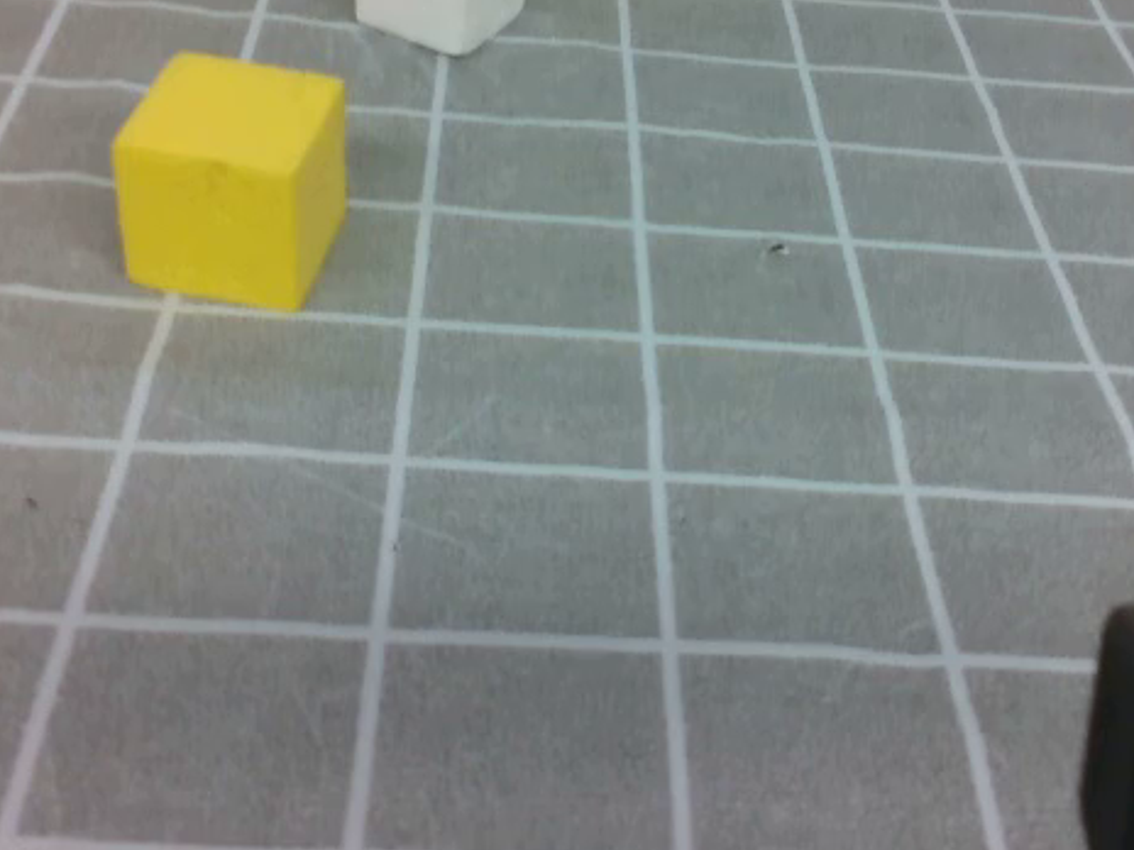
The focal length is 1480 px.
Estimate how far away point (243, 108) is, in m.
0.303
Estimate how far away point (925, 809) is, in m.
0.245
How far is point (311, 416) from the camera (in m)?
0.294
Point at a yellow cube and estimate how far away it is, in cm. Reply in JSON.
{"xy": [230, 155], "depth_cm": 29.0}
